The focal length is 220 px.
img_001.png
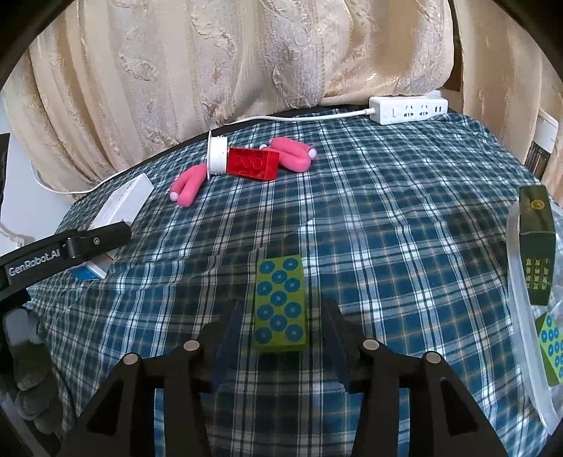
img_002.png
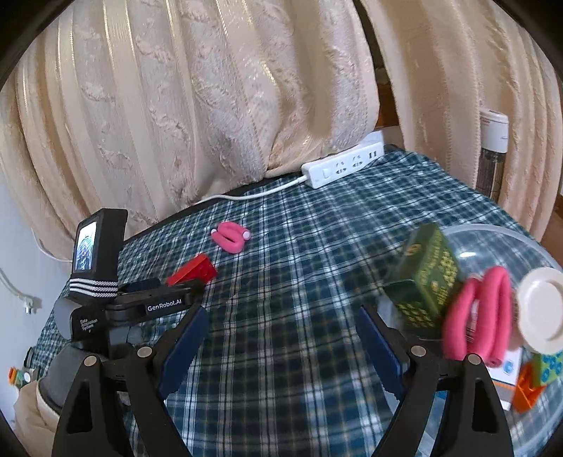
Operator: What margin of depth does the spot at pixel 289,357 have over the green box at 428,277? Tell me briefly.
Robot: By about 5.2 centimeters.
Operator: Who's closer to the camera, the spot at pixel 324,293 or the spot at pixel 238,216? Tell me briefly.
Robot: Should be the spot at pixel 324,293.
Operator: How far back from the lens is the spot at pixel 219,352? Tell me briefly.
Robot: Estimated at 19.0 centimeters.
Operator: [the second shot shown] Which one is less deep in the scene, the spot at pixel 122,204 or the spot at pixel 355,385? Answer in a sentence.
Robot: The closer one is the spot at pixel 355,385.
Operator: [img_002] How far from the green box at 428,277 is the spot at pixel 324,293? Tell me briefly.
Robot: Estimated: 10.9 centimeters.
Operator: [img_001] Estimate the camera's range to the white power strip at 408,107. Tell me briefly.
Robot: Estimated at 26.2 centimeters.
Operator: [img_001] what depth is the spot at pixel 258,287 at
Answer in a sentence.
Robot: It's roughly 12.9 centimeters from the lens.
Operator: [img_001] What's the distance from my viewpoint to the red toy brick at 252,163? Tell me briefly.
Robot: Roughly 22.5 centimeters.
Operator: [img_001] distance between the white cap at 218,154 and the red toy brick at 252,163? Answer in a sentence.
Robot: The distance is about 4.4 centimeters.
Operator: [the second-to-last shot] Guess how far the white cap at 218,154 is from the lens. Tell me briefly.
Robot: Looks like 23.0 centimeters.
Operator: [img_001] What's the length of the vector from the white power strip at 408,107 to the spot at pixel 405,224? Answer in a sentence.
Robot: It comes to 26.5 centimeters.
